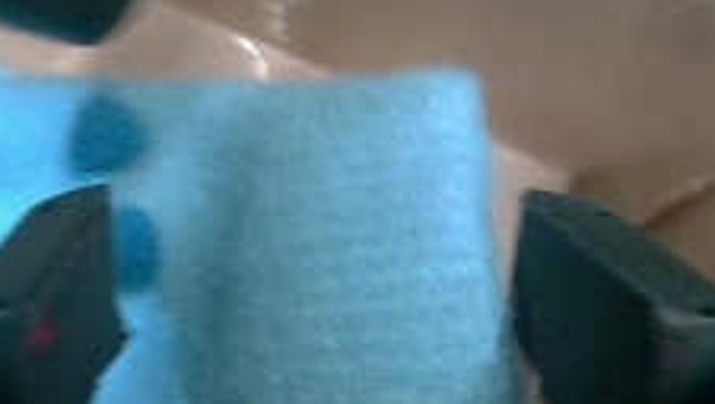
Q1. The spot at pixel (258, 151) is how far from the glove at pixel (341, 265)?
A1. Estimated: 2.1 centimeters.

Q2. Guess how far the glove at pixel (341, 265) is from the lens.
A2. I'd estimate 8.7 centimeters.

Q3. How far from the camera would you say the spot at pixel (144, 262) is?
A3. Estimated at 9.2 centimeters.

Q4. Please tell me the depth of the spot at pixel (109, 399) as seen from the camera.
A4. I'd estimate 8.7 centimeters.

